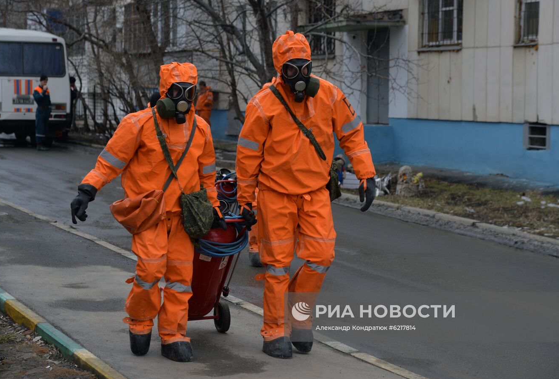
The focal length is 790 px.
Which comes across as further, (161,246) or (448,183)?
(448,183)

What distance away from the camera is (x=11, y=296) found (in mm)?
6317

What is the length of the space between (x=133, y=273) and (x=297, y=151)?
2.96 m

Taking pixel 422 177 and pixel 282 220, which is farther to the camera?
pixel 422 177

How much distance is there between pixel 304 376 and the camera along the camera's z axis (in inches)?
190

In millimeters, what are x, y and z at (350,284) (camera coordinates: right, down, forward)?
(676, 907, 7599)

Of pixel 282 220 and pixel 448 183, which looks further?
pixel 448 183

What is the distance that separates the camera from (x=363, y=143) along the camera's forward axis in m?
5.47

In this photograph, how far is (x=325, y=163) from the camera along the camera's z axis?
17.4 feet

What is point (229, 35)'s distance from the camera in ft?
59.8

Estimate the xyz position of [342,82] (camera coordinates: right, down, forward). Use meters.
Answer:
(1.40, -2.36, 17.53)

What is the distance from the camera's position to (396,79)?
17832 millimetres

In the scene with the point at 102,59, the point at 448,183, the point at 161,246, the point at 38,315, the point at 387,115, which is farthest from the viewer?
the point at 102,59

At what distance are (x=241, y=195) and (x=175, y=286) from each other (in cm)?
77

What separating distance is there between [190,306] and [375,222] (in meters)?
6.42

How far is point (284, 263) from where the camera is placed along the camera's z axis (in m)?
5.15

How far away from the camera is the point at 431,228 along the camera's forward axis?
36.3 ft

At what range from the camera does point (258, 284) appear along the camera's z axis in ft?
24.8

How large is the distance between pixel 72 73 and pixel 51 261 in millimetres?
23276

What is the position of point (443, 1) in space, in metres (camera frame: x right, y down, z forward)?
(3.47, -3.97, 16.74)

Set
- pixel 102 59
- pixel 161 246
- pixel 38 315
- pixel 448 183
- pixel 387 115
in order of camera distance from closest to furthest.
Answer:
1. pixel 161 246
2. pixel 38 315
3. pixel 448 183
4. pixel 387 115
5. pixel 102 59

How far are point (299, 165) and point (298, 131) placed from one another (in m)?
0.23

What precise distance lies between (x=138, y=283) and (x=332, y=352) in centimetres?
146
